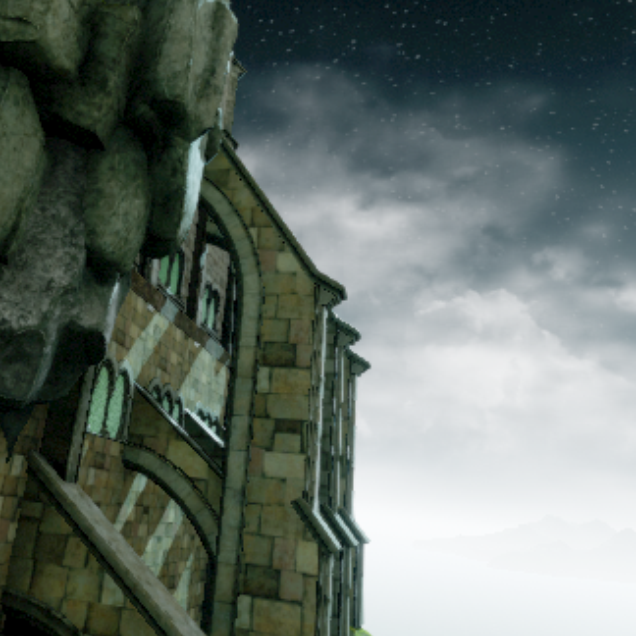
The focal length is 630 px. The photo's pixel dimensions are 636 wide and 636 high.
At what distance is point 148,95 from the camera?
1077 centimetres

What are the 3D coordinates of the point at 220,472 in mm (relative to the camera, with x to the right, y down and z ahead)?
(-2536, 3821, 16054)

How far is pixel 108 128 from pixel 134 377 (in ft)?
26.9

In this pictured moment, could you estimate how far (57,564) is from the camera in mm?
11684

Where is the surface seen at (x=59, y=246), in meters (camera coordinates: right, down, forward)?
(-4.46, -1.24, 10.21)

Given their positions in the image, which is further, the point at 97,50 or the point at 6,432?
the point at 6,432

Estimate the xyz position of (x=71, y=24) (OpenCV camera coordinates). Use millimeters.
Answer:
(-4147, -4960, 9670)

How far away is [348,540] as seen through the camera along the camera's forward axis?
19.1m

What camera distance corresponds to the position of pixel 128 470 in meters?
16.9

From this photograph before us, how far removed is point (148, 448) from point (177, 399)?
3.80 meters

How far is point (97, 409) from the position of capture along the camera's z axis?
26.5 meters

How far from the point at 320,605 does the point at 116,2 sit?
1362 cm

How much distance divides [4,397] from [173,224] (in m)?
4.43

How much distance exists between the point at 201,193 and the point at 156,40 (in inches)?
299

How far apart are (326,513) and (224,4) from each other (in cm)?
1424

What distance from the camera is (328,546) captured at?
15104 millimetres

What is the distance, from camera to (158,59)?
10.8 meters

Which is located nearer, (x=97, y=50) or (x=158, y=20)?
(x=97, y=50)

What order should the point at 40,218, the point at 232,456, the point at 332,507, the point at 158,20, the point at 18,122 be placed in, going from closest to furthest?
the point at 18,122 < the point at 40,218 < the point at 158,20 < the point at 232,456 < the point at 332,507

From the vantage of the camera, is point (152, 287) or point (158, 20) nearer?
point (158, 20)

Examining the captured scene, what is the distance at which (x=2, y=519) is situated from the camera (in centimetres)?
1154

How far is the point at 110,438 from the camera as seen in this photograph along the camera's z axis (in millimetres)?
15606

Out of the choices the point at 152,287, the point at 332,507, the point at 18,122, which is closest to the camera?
the point at 18,122
